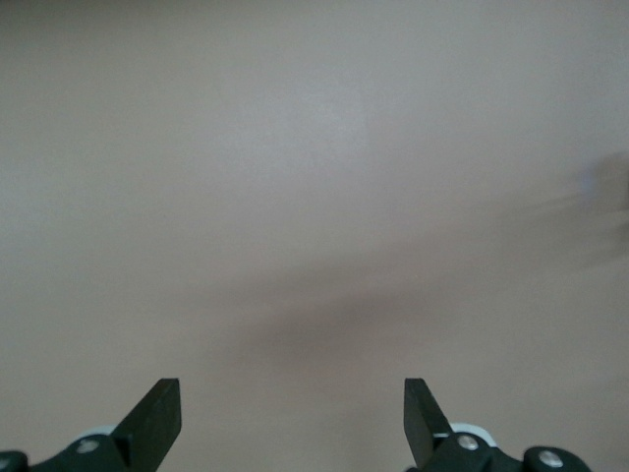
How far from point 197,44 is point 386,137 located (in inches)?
11.78

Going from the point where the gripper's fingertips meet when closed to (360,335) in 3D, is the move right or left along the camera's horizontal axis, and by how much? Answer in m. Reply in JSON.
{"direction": "right", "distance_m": 0.077}

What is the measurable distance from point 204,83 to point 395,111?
27.6 cm

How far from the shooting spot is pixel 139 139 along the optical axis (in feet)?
1.804

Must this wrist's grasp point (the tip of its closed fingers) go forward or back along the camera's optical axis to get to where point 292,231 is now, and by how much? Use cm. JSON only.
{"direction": "forward", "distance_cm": 40.7}

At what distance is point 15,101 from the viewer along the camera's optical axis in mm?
540

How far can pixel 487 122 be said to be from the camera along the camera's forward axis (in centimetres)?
55.3

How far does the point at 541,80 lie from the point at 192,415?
0.737 metres

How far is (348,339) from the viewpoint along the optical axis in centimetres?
59.5

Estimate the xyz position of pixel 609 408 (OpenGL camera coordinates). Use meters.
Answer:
(0.476, -0.274, -0.617)

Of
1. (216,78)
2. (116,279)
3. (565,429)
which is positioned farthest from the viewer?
(565,429)

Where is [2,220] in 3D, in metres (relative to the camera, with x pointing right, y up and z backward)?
(-0.470, 0.029, -0.563)

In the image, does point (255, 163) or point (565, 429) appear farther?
point (565, 429)

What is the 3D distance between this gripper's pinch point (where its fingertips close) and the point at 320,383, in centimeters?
47.0

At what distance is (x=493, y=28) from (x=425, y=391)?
57.6 centimetres

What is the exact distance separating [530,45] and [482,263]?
320mm

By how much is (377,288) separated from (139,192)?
0.385 meters

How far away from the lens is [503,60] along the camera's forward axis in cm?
54.2

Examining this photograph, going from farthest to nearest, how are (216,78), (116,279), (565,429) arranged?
(565,429), (116,279), (216,78)

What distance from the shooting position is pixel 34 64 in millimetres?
534

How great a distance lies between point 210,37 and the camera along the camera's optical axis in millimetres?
532

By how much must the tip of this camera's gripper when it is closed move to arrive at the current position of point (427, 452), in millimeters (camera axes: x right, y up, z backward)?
(44, -4, 47)

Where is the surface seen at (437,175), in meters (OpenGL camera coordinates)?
(0.178, 0.096, -0.563)

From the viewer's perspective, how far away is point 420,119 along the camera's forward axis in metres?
0.551

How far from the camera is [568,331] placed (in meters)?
0.598

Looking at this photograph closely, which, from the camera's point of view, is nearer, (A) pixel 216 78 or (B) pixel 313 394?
(A) pixel 216 78

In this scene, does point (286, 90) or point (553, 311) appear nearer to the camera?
point (286, 90)
